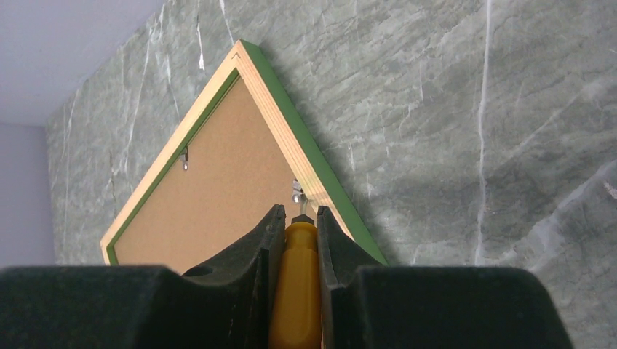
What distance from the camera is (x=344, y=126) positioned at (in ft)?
0.68

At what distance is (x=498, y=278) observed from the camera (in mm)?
33

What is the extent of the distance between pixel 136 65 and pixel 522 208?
1.356 ft

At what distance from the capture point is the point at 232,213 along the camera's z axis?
0.26 metres

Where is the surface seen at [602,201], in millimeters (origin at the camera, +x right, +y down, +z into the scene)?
(122, 12, 132)

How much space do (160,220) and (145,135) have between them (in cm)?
10.6

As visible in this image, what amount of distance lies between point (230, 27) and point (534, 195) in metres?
0.26

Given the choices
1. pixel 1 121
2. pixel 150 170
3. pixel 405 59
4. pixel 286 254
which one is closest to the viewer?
pixel 286 254

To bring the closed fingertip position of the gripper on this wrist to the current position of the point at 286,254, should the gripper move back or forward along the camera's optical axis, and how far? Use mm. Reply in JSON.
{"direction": "back", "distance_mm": 39}

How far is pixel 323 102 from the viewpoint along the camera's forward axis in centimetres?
21.5

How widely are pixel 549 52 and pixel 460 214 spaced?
8.6 centimetres

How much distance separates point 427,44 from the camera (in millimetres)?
174

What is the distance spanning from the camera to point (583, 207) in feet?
0.44

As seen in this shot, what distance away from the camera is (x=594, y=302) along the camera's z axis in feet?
0.44

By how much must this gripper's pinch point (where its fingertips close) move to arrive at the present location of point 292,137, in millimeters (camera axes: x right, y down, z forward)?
(-8, -42, 58)

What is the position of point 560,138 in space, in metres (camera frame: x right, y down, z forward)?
(0.110, -0.015, 0.140)

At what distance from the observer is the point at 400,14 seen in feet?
0.60

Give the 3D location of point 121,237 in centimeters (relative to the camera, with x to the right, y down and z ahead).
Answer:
(-23.6, 7.9, 38.3)

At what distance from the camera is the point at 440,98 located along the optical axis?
0.558 ft

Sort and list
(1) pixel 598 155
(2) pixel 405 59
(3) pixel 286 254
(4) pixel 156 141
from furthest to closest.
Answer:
(4) pixel 156 141 > (2) pixel 405 59 > (1) pixel 598 155 > (3) pixel 286 254

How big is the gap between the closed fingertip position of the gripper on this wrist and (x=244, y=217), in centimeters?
11.4

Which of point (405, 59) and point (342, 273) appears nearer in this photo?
point (342, 273)

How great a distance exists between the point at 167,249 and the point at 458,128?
291 millimetres

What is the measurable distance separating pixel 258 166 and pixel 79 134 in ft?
1.37

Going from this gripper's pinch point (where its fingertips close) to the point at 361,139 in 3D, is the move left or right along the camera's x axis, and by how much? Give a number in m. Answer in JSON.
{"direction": "right", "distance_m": 0.035}

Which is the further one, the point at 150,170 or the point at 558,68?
the point at 150,170

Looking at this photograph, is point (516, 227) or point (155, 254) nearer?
point (516, 227)
